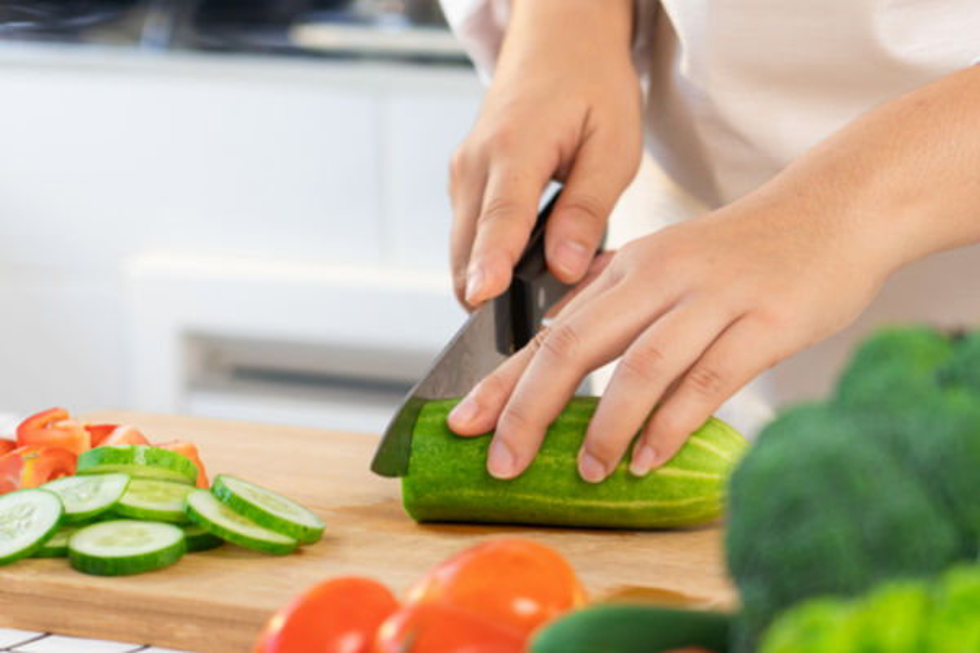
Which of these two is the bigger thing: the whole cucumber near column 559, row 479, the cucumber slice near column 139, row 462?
The whole cucumber comes out bigger.

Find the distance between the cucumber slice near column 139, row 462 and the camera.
It's roughly 69.7 centimeters from the lens.

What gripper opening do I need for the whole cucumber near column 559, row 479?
The whole cucumber near column 559, row 479: about 5.5 centimeters.

